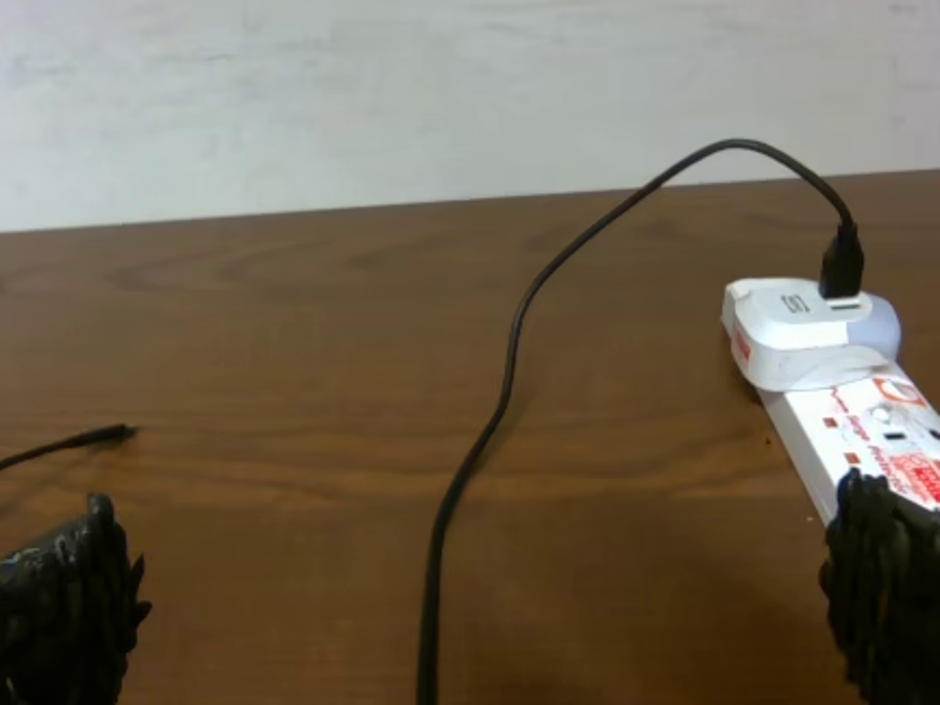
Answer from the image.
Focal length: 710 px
Tell me how much farther the gripper must advance to line up with the adapter at (x=808, y=325). [inches] -> 8.5
How far is the socket at (x=884, y=434) from where the picture was taken? [inches] -> 11.7
Work out how far left or right the socket at (x=884, y=434) is from the claw. [inches] Use signs: + is left. -> -7.0
